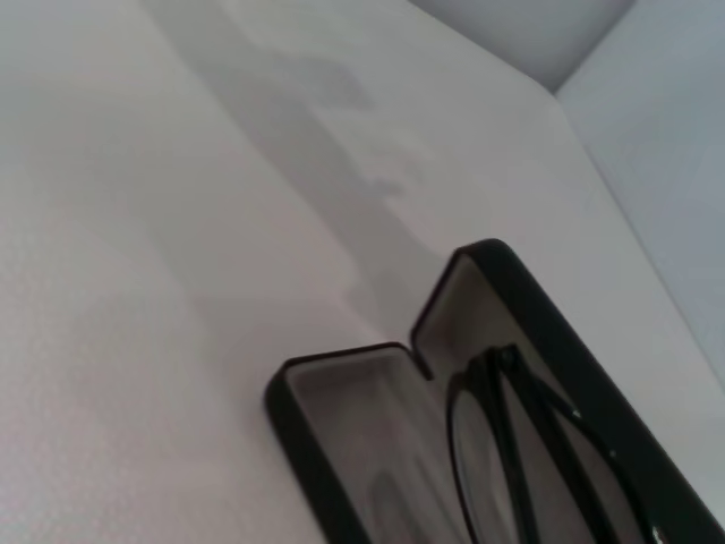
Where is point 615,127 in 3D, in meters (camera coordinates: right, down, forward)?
(0.188, -0.112, 0.530)

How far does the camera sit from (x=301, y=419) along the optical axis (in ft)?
0.624

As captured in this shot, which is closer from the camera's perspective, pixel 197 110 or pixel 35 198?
pixel 35 198

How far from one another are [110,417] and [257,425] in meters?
0.040

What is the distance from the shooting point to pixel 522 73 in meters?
0.571

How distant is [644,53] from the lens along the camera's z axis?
531 mm

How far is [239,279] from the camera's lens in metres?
0.225

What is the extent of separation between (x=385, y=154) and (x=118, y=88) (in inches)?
5.18

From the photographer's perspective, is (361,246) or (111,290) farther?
(361,246)

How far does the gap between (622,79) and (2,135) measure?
18.39 inches

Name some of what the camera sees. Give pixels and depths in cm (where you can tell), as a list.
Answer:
- case [304,435]: 18.9 cm
- glasses [482,465]

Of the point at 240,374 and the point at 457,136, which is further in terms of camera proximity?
the point at 457,136

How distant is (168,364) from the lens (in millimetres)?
188

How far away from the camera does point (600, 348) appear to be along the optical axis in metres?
0.338

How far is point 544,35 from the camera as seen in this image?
0.548m

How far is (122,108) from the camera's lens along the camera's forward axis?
24.8cm

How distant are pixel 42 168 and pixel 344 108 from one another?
0.171 m

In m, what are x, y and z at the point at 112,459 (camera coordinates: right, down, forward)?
(-0.061, 0.044, 0.163)
